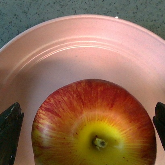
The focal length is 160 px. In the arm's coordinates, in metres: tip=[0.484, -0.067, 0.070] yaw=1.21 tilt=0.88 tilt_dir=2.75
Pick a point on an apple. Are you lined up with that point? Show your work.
Apple: at (94, 124)
Spot straight below the gripper: (85, 104)
Offset right in the image: about 0.001 m
Offset up in the image: about -0.012 m
Image right, in the arm's axes = (cos(yaw), sin(yaw)) = (cos(1.21), sin(1.21)) = (0.353, 0.936)
Image up, in the arm's axes = (-sin(yaw), cos(yaw)) = (-0.936, 0.353)
Move = offset right * image right + offset up * image up = 0.001 * (0.353, 0.936) + (-0.012) * (-0.936, 0.353) = (0.012, -0.003) m
Target = tip + move = (0.484, -0.067) + (0.012, -0.003) = (0.496, -0.070) m
Length of the move = sqrt(0.012^2 + (-0.003)^2) = 0.012 m
Lined up (within 0.02 m)? 0.012 < 0.02, so yes
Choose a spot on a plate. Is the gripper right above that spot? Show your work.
Plate: at (75, 26)
Spot straight below the gripper: (85, 104)
Offset right in the image: about -0.004 m
Offset up in the image: about 0.076 m
Image right, in the arm's axes = (cos(yaw), sin(yaw)) = (cos(1.21), sin(1.21)) = (0.353, 0.936)
Image up, in the arm's axes = (-sin(yaw), cos(yaw)) = (-0.936, 0.353)
Move = offset right * image right + offset up * image up = -0.004 * (0.353, 0.936) + 0.076 * (-0.936, 0.353) = (-0.073, 0.023) m
Target = tip + move = (0.484, -0.067) + (-0.073, 0.023) = (0.411, -0.044) m
Length of the move = sqrt((-0.073)^2 + 0.023^2) = 0.077 m
Lined up (within 0.02 m)? 0.077 >= 0.02, so no
